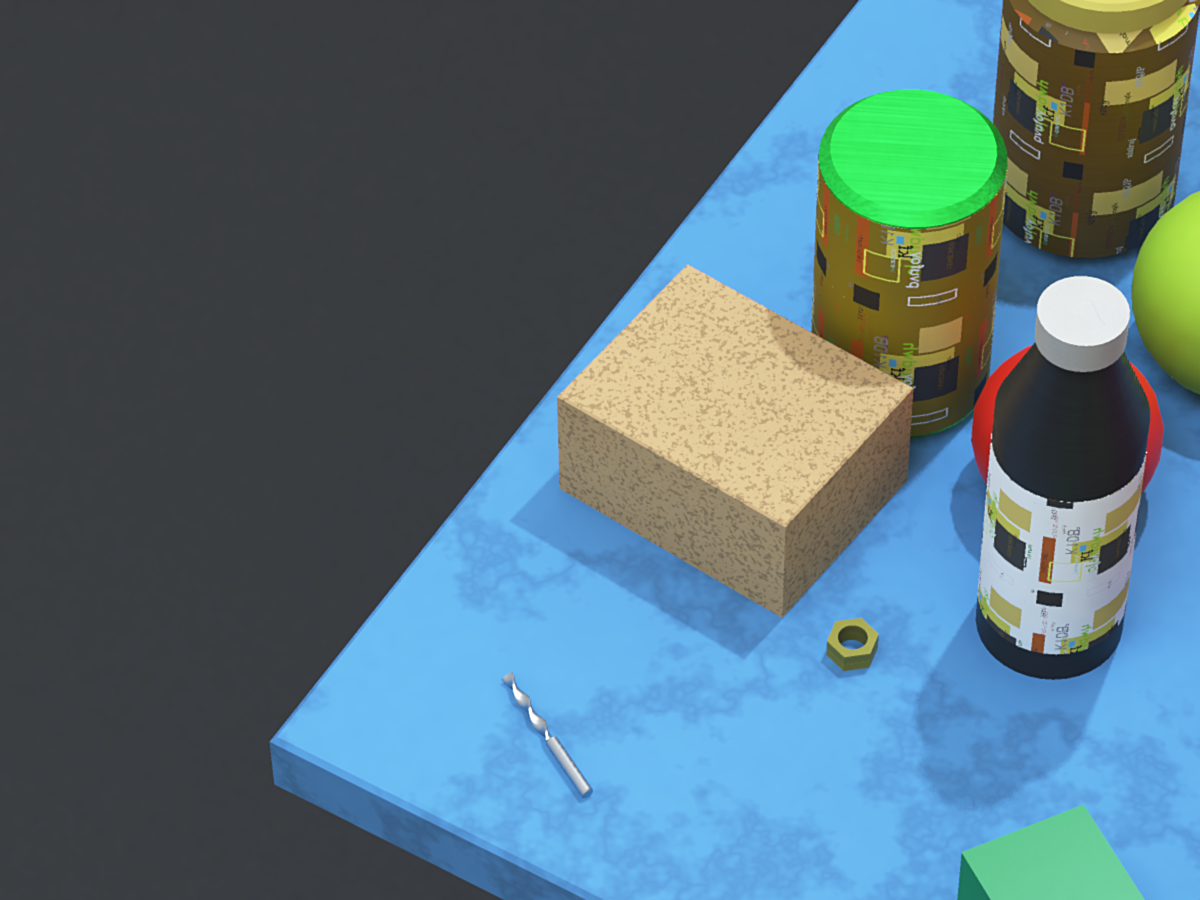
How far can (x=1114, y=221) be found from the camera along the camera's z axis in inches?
65.89

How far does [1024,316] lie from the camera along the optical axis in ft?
5.50

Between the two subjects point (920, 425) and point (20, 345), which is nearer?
point (920, 425)

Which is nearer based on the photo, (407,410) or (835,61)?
(835,61)

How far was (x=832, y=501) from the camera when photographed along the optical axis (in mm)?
1574

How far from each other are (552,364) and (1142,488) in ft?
3.63

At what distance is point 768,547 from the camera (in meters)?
1.56

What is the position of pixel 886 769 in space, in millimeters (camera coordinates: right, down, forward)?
(99, 110, 1547)

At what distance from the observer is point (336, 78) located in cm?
282.5

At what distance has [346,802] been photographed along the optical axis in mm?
1560

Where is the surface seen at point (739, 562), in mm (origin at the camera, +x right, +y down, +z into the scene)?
(49, 40, 1581)

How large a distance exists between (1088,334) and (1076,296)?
0.055 feet

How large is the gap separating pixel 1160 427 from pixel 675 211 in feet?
3.87

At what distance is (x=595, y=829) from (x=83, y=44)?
1.41m

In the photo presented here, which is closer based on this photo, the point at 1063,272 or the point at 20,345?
the point at 1063,272

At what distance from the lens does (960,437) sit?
164.0cm

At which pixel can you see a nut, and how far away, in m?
(852,633), 1.579 m

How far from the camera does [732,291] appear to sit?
63.61 inches
